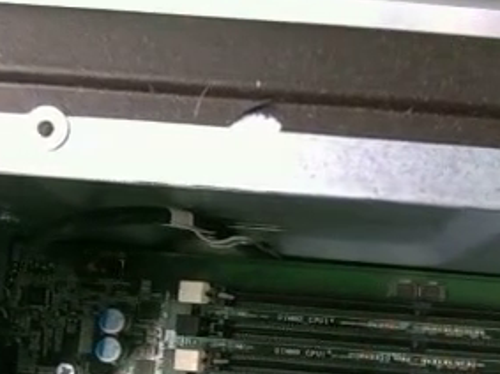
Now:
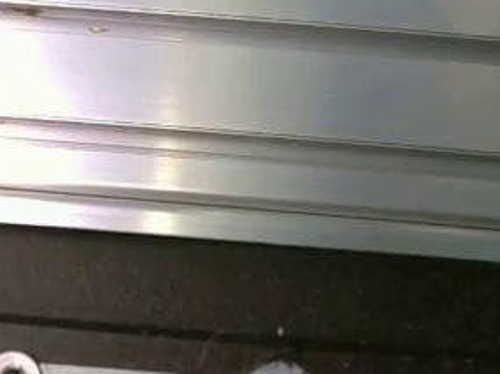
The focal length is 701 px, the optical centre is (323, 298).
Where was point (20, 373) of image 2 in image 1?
[52, 123]
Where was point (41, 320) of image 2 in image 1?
[69, 80]
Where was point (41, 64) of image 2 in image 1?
hidden
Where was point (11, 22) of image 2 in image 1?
out of view
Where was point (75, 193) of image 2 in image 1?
hidden
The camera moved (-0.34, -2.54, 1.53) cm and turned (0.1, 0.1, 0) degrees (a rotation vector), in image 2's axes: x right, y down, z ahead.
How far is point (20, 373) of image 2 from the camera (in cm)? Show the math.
Match in image 1: (52, 123)
Lens distortion: small
With the camera's turn undone = (52, 123) rotated by (-0.1, -0.1, 0) degrees = (51, 124)
Disparity in y = 124 - 373 = -249 px
Pixels from centre = 124 - 298 = -174 px
Depth = (focal length × move down - pixels from centre × move ahead) / disparity = (701 × (-2.54) - (-174) × 1.53) / (-249) = (-1780.54 - (-266.22)) / (-249) = -1514.32 / (-249) = 6.1 cm
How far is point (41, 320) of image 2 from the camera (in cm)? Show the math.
Match in image 1: (69, 80)
Lens distortion: small
With the camera's turn undone = (69, 80) rotated by (-0.1, -0.1, 0) degrees = (68, 81)
Disparity in y = 81 - 320 = -239 px
Pixels from centre = 81 - 298 = -217 px
Depth = (focal length × move down - pixels from centre × move ahead) / disparity = (701 × (-2.54) - (-217) × 1.53) / (-239) = (-1780.54 - (-332.01)) / (-239) = -1448.53 / (-239) = 6.1 cm
